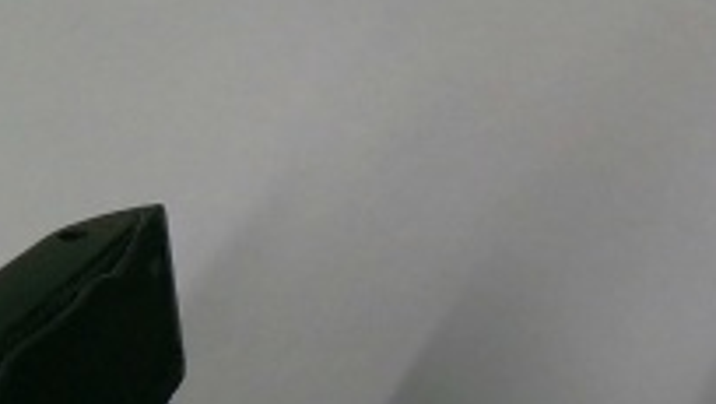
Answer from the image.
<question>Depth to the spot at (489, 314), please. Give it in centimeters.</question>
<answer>14</answer>
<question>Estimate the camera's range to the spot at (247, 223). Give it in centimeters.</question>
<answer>16</answer>
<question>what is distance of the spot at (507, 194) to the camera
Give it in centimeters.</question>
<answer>15</answer>
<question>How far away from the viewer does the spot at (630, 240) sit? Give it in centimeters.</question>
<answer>14</answer>
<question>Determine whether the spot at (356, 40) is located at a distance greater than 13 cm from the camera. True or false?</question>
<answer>true</answer>
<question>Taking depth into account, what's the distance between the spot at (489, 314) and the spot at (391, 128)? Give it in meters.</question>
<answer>0.05</answer>
